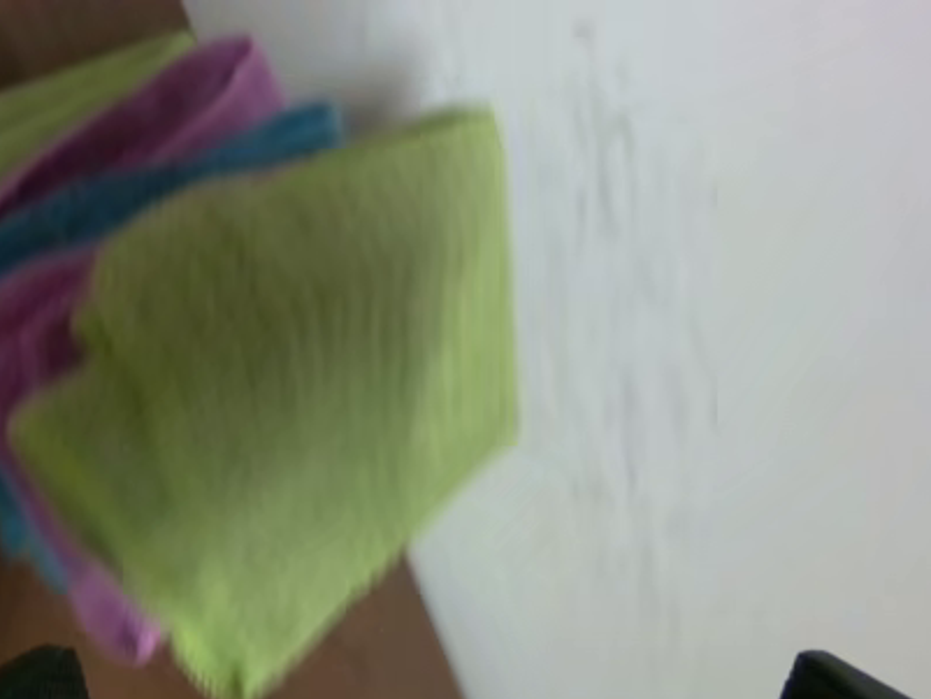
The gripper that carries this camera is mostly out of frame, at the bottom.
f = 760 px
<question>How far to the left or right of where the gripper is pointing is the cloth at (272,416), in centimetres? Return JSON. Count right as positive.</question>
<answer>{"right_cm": -3.5}</answer>
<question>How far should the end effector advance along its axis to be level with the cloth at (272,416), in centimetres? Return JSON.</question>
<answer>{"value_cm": 8.6}</answer>
